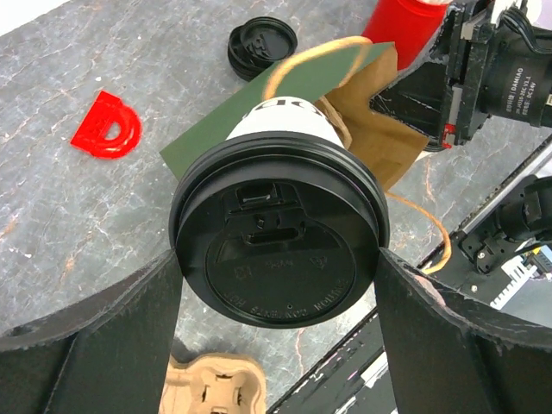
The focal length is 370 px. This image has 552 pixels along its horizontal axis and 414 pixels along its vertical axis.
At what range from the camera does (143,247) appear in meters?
0.543

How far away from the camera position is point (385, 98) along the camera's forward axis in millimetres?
327

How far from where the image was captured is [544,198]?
0.496 meters

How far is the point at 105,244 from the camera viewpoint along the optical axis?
0.538 m

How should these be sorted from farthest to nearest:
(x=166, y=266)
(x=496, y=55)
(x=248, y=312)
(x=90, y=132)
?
(x=90, y=132) > (x=496, y=55) > (x=248, y=312) > (x=166, y=266)

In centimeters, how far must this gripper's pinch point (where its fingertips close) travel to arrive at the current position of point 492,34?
19.4

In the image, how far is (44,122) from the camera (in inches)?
22.45

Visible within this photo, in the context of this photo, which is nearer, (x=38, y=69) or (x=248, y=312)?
(x=248, y=312)

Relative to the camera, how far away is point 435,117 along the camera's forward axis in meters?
0.300

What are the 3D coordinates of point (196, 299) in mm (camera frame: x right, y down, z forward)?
(-114, 133, 534)

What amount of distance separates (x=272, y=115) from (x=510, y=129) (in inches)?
25.67

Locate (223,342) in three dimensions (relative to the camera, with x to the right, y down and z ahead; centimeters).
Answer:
(-7.3, 19.1, 52.5)

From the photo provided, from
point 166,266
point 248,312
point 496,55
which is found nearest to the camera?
point 166,266

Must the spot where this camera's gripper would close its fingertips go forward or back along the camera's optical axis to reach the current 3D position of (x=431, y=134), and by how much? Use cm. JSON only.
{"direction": "forward", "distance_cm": 15.4}

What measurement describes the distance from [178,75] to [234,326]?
0.407 m

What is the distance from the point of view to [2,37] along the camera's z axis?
59.5cm

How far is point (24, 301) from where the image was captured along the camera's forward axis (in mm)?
509

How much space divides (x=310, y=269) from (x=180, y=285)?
48 millimetres

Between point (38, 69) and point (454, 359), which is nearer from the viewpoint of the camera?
point (454, 359)

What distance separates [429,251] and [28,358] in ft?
1.987

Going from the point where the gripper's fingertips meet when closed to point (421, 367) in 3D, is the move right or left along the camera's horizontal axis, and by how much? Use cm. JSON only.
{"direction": "right", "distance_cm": 3.6}

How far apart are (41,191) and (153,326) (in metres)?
0.537

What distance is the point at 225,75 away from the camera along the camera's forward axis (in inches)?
24.52

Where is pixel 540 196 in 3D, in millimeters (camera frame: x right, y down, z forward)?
(362, -15, 500)

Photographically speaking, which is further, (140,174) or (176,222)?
(140,174)

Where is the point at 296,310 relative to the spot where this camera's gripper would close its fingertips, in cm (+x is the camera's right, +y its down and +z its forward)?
(0.7, 2.3, 0.2)

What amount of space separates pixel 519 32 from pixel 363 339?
1.437ft
